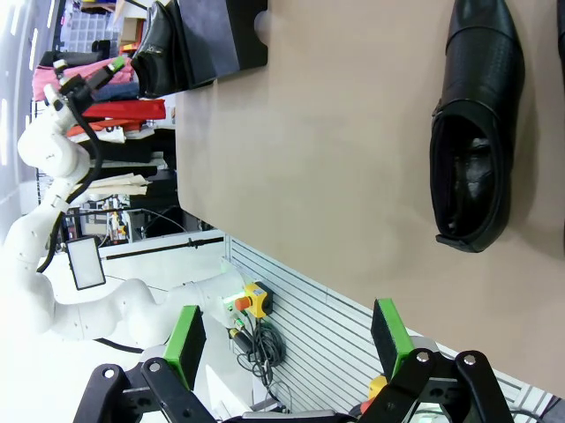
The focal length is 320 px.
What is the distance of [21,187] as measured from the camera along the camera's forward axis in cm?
502.4

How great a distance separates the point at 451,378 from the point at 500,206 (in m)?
0.190

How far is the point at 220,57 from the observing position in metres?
0.556

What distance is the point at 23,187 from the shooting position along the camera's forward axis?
5.055 m

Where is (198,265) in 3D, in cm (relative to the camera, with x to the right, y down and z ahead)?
(-34.4, 19.8, 126.1)

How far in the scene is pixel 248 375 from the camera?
1.166 m

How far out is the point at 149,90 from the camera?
2.306ft

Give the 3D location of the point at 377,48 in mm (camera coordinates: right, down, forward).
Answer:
(123, -220, 367)

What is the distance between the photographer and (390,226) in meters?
0.400

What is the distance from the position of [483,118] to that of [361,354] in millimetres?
592

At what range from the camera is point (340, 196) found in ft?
1.527

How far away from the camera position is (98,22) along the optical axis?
577.6 cm

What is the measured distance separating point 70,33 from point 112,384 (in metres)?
8.636

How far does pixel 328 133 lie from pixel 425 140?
16.1cm

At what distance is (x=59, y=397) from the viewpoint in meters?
0.858

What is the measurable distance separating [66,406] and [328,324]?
1039 millimetres

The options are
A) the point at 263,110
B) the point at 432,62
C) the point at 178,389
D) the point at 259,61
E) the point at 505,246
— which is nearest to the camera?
the point at 178,389

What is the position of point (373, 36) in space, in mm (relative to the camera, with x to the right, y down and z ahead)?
(120, -239, 367)

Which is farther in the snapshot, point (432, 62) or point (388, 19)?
point (388, 19)

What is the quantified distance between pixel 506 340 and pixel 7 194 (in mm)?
6264

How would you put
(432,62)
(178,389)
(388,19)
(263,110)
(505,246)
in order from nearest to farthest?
1. (178,389)
2. (505,246)
3. (432,62)
4. (388,19)
5. (263,110)

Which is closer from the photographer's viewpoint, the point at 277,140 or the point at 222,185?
the point at 277,140

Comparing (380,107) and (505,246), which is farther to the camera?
(380,107)
